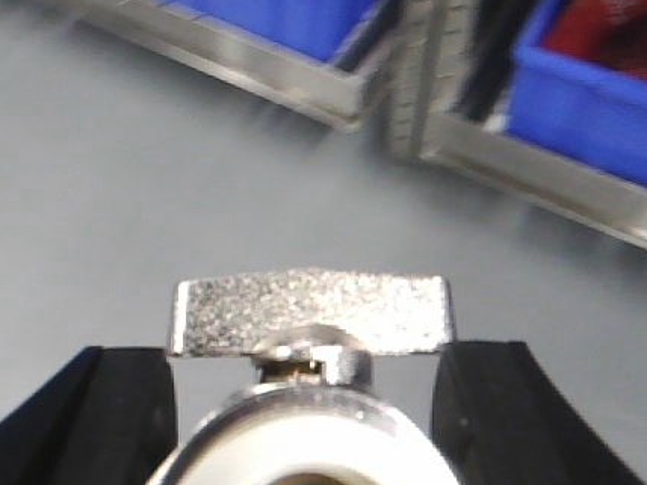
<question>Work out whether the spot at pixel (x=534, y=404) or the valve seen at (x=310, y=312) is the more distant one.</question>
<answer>The valve seen at (x=310, y=312)</answer>
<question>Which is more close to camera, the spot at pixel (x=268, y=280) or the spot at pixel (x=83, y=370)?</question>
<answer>The spot at pixel (x=83, y=370)</answer>
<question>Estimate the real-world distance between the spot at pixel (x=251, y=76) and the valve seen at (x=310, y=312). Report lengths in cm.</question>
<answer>101.0 centimeters</answer>
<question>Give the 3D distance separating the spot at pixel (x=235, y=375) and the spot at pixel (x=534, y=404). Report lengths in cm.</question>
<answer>109.7 centimeters</answer>
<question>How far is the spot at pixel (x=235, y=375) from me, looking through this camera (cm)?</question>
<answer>118.3 centimeters</answer>
